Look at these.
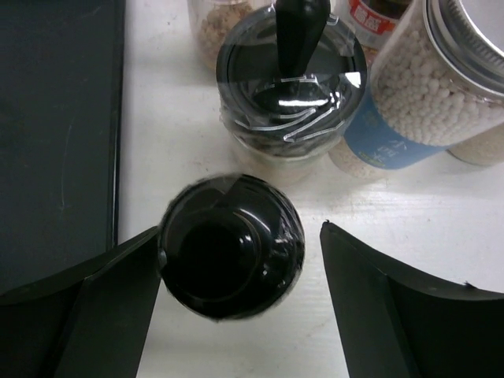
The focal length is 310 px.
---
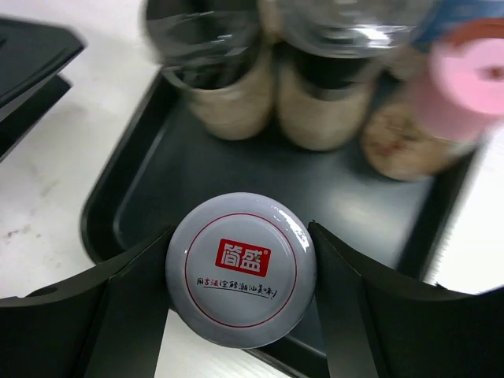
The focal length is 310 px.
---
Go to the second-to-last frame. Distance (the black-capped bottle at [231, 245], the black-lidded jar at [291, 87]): 6.6 cm
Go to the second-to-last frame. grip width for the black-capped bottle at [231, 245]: 5.5 cm
